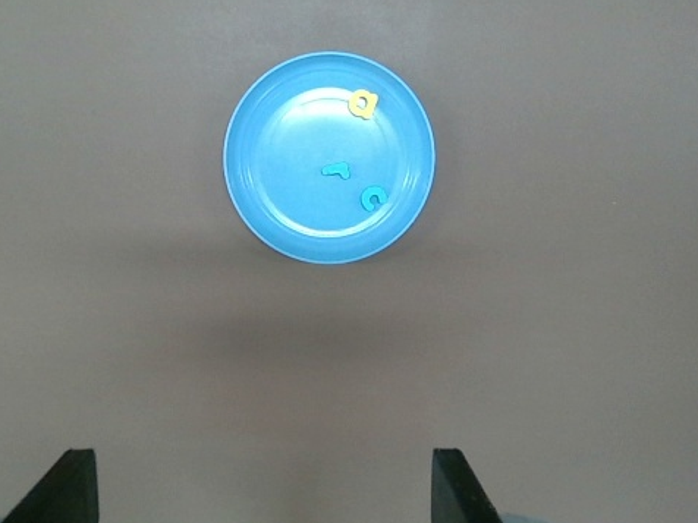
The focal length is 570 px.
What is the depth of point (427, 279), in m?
0.58
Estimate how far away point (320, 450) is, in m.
0.62
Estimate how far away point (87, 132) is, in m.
0.55
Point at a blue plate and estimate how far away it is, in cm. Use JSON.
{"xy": [329, 153], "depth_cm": 54.9}
